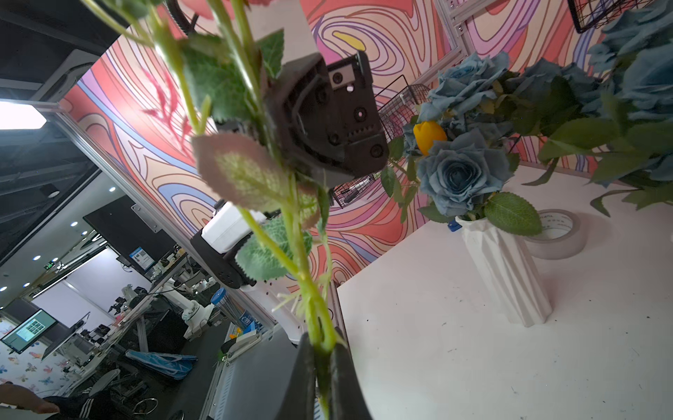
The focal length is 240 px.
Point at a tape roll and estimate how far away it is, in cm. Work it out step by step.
Pixel: (557, 232)
Opposite edges: (554, 209), (556, 259)
Size in pixels = sqrt((556 - 554)**2 + (259 - 209)**2) = 50 px
True size ~ 10.8 cm
Depth = focal length * true size / size in pixels = 240 * 10.8 / 50 = 51.8 cm
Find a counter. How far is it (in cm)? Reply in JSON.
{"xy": [473, 363], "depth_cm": 43.8}
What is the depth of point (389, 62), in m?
0.687
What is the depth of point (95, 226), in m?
0.679
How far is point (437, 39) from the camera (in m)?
0.682
